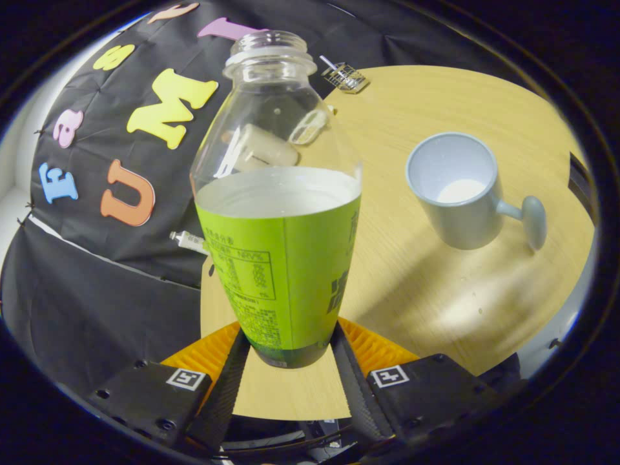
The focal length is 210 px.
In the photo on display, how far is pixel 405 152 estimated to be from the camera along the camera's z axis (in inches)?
10.67

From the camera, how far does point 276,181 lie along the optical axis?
0.057m

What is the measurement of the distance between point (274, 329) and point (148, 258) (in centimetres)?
111.3

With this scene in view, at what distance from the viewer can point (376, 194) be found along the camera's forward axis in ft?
0.948

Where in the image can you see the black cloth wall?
[92, 310]

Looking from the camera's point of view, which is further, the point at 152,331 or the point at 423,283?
the point at 152,331

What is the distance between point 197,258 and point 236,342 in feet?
3.218

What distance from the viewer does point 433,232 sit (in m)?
0.203

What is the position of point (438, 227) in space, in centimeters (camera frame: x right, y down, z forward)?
(11.5, -0.6, 16.0)

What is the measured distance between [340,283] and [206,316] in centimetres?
67.7

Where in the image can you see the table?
[440,284]

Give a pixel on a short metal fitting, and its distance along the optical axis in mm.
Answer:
(188, 241), 606 mm

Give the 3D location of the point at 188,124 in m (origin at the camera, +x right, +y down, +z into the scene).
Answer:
(-0.437, -0.469, 0.569)

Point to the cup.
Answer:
[463, 190]

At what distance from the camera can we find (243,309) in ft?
0.266

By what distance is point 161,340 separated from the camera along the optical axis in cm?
63.4

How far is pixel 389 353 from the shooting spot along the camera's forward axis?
0.086 m

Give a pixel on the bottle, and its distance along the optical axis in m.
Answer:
[278, 213], 0.056 m

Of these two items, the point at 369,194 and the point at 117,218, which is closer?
the point at 369,194

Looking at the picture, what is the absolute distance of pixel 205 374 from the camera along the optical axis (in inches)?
2.29

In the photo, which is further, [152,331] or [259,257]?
[152,331]

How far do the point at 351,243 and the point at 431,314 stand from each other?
0.161 m
